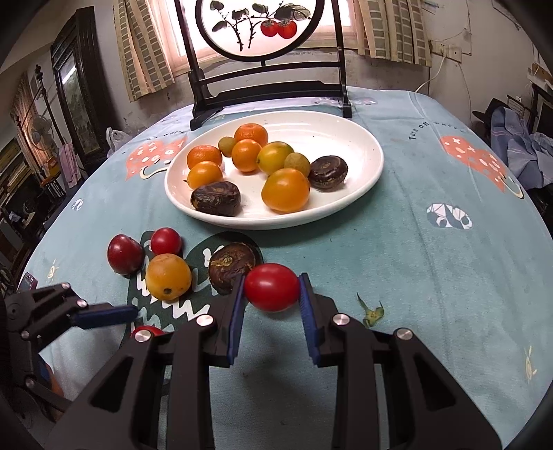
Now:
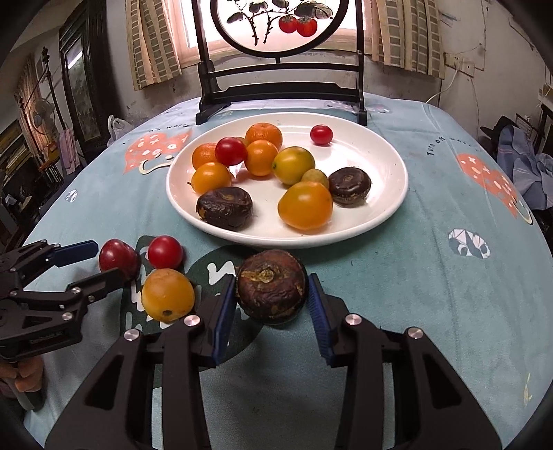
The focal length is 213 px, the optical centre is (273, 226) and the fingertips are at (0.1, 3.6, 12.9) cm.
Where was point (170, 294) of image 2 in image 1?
[169, 273]
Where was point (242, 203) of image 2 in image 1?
[230, 193]
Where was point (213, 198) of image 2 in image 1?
[205, 190]
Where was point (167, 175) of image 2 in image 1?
[165, 177]
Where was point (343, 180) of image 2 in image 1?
[320, 167]
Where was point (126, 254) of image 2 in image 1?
[131, 246]
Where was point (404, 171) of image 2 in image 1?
[380, 154]
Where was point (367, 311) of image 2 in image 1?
[345, 281]
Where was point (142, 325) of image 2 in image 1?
[147, 308]
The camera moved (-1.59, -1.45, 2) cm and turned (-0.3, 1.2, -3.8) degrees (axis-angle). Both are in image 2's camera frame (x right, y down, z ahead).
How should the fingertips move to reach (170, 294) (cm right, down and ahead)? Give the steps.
Same point in image 1: (169, 273)
Lens distortion: too large to triangulate
Depth by eye ≈ 11.8 cm
Right of the camera ≈ -6.5 cm
Down from the camera ≈ 4.3 cm
Offset = (right, down, depth) - fingertips = (-6.5, 4.3, 11.8) - (0.1, 3.6, 12.9) = (-6.6, 0.7, -1.1) cm
Would closing now pinch that exact spot? no
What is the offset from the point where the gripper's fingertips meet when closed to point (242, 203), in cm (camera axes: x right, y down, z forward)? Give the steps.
Same point in image 1: (230, 193)
Lens distortion: too large to triangulate
Depth by eye ≈ 16.4 cm
Right of the camera = (x - centre x) * depth / focal length = (242 - 273) * 16.4 / 213 = -2.4 cm
Down from the camera = (y - centre y) * depth / focal length = (203 - 226) * 16.4 / 213 = -1.8 cm
Offset = (right, down, depth) - fingertips = (-2.4, -1.8, 16.4) - (0.1, 3.6, 12.9) = (-2.5, -5.4, 3.5) cm
Would closing now pinch that exact spot? no
